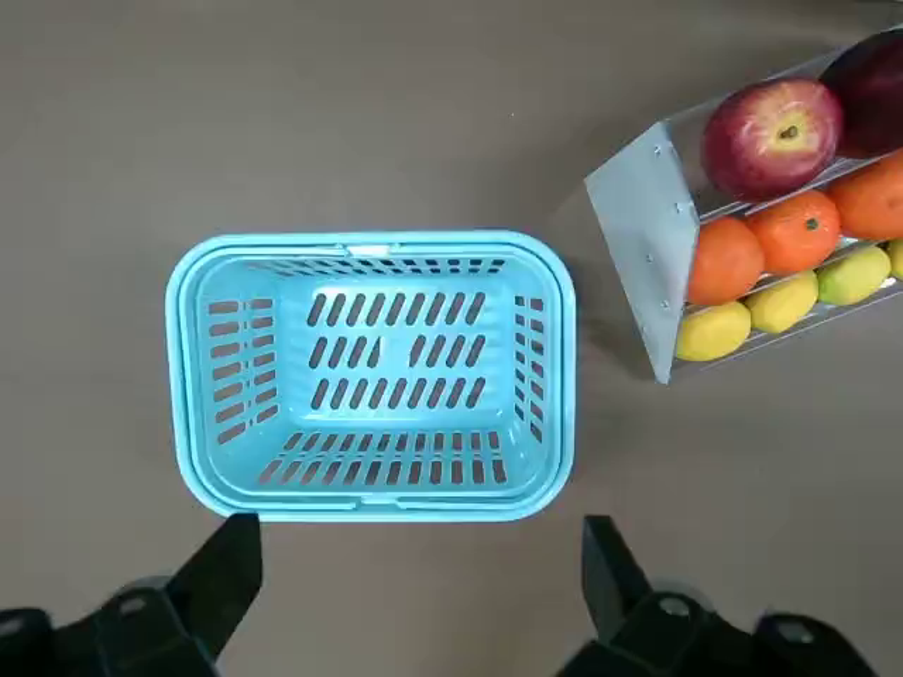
Euclidean distance, fingertips → the white tiered stand at [649, 233]? Round it. Tell me briefly. -> About 38cm straight-line.
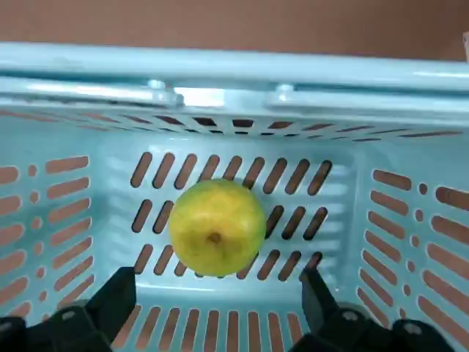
Euclidean distance, fingertips → the green apple? Round it. Tell me briefly. -> About 6cm straight-line.
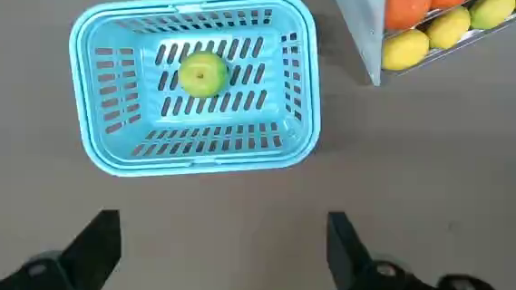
Euclidean distance, fingertips → the green apple? Round it. Tell me briefly. -> About 43cm straight-line.
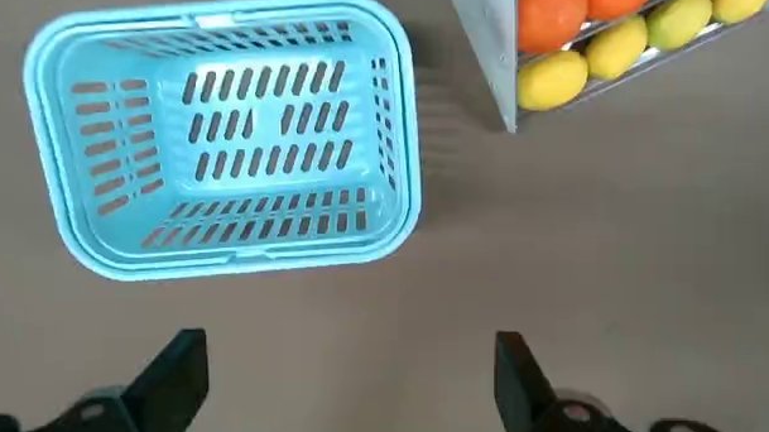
Euclidean distance, fingertips → the basket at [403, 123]? Round it. Tell me briefly. -> About 29cm straight-line.
